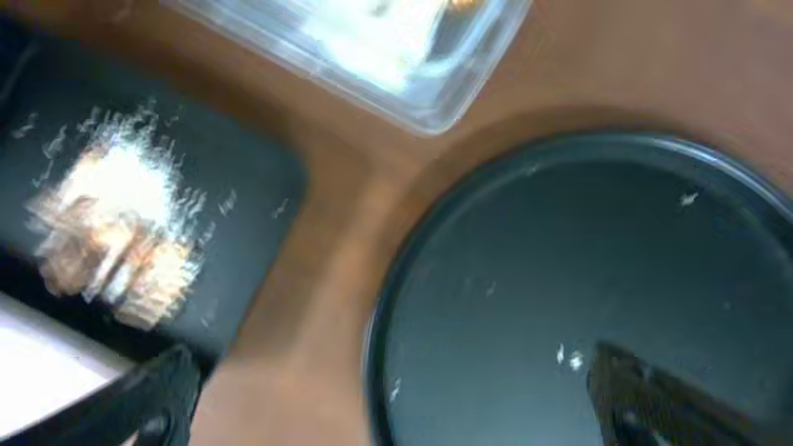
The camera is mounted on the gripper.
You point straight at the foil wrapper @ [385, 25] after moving 0.008 meters left and 0.074 meters up.
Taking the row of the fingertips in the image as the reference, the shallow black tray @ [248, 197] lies above it.
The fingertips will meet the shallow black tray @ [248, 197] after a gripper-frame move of 0.116 meters left, 0.047 meters down and 0.220 meters forward.
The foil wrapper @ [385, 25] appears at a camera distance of 0.290 meters.
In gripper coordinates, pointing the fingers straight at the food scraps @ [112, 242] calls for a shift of 0.213 meters left and 0.071 meters down.
